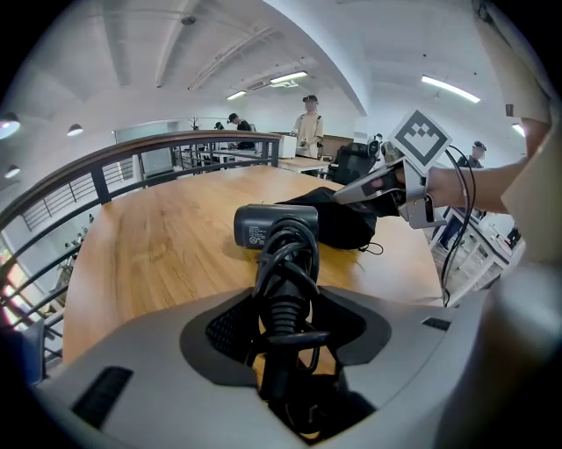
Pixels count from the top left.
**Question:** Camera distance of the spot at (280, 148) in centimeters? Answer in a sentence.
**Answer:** I'd estimate 142.0 cm.

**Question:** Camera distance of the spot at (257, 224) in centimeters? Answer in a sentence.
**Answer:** I'd estimate 14.6 cm.

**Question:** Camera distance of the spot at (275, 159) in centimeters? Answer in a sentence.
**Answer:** I'd estimate 117.2 cm.

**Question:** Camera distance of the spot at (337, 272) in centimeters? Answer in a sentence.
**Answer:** I'd estimate 19.4 cm.

